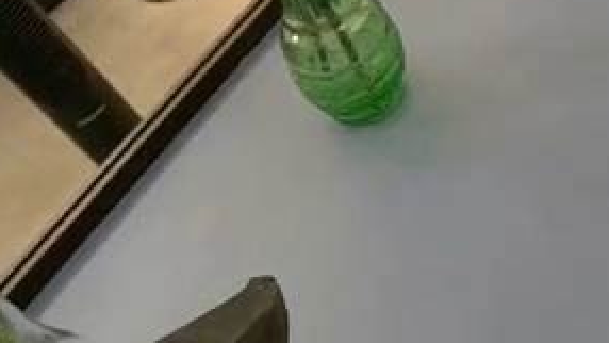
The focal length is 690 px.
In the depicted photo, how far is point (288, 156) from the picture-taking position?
0.483 metres

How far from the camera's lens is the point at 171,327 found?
436mm

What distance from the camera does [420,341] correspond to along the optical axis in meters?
0.354

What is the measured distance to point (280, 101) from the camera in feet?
1.712

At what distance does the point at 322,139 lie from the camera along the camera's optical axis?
479mm

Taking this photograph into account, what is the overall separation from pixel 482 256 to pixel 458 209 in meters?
0.036

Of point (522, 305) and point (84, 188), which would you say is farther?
point (84, 188)

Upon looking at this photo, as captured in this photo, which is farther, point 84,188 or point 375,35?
point 84,188

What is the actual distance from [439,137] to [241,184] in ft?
0.465

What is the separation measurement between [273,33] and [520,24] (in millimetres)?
208

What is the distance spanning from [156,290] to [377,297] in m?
0.156

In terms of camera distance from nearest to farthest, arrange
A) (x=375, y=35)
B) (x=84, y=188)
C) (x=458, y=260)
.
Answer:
1. (x=458, y=260)
2. (x=375, y=35)
3. (x=84, y=188)

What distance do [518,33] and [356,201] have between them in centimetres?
16.4

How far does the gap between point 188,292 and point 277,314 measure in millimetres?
358

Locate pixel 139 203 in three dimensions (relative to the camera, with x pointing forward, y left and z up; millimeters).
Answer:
(520, 117, -23)

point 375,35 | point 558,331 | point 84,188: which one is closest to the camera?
point 558,331

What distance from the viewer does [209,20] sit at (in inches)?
88.74

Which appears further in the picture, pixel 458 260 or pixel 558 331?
pixel 458 260

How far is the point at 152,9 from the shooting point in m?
2.443

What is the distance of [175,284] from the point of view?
0.456 meters

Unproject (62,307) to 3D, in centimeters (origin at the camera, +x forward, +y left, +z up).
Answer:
(48.9, 16.0, -9.2)

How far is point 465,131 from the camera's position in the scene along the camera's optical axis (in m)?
0.428

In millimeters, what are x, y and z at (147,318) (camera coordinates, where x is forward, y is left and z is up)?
(448, 96, -92)
